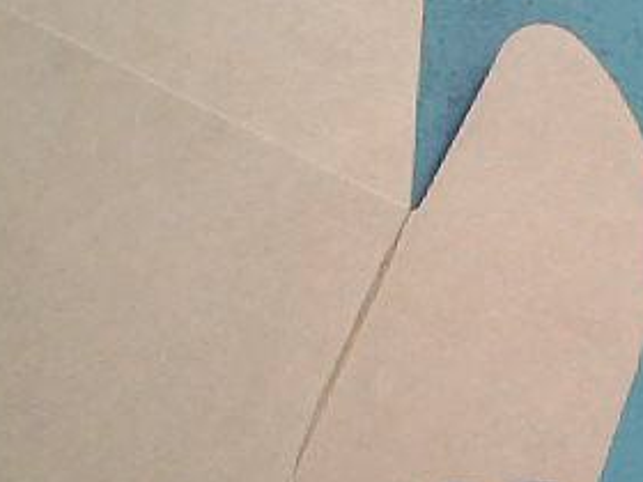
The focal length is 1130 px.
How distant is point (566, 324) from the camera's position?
414 millimetres

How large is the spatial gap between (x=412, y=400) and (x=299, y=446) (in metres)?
0.042

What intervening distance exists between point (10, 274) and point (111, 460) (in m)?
0.069

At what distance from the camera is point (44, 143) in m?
0.404

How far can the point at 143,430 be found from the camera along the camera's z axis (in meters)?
0.377

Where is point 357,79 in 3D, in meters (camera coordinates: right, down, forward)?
(0.014, -0.061, 0.434)

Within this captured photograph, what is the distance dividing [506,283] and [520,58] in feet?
0.313

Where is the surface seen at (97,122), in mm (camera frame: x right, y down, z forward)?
(-76, -41, 410)

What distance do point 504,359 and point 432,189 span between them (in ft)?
0.227

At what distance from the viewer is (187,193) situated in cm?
40.7

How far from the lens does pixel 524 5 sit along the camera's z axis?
45.8 centimetres

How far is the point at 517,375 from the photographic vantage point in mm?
404

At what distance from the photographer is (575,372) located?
16.06 inches

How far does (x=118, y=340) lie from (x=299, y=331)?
59 millimetres

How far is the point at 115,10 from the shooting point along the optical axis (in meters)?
0.426

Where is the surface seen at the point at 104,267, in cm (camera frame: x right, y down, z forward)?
(-7.1, 0.9, 39.3)

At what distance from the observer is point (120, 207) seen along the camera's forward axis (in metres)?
0.401

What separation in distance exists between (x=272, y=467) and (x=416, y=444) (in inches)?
1.97
